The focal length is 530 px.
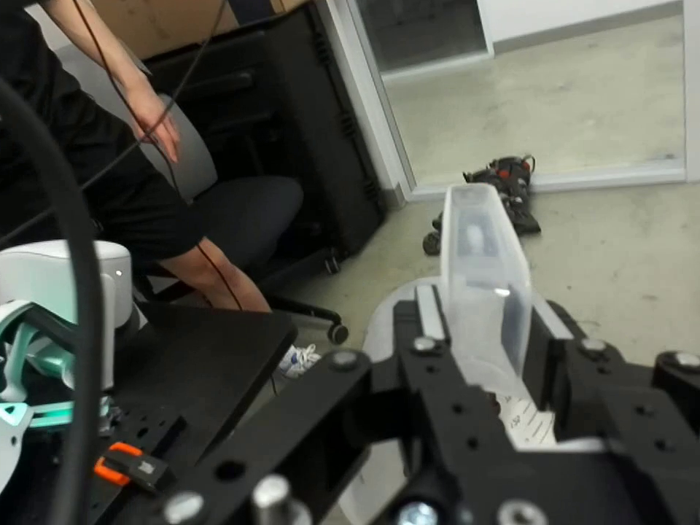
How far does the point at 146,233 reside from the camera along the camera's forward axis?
4.165ft

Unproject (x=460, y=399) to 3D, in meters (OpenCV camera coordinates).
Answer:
(0.021, 0.026, 0.099)

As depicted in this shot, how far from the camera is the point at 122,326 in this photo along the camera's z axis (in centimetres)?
58.7

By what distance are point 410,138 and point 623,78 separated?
3.703 ft

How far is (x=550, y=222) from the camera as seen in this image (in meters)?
1.940

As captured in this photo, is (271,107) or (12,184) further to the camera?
(271,107)

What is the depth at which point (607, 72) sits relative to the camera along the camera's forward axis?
2.784 m

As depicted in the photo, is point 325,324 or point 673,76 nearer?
point 325,324

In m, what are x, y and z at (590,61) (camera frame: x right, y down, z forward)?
(1.368, -1.144, 2.985)

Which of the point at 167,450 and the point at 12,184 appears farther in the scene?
the point at 12,184

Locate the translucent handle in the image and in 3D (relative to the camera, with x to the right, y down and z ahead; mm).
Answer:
(480, 256), at (41, -2, 168)

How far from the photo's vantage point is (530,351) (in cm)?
14.1

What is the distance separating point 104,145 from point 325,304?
1025 millimetres

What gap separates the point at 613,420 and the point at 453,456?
0.031 meters

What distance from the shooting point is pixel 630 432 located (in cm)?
8.8

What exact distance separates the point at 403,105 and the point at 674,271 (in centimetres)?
229.7

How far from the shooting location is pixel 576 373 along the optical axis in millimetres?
112

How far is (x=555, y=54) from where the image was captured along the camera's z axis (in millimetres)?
3256
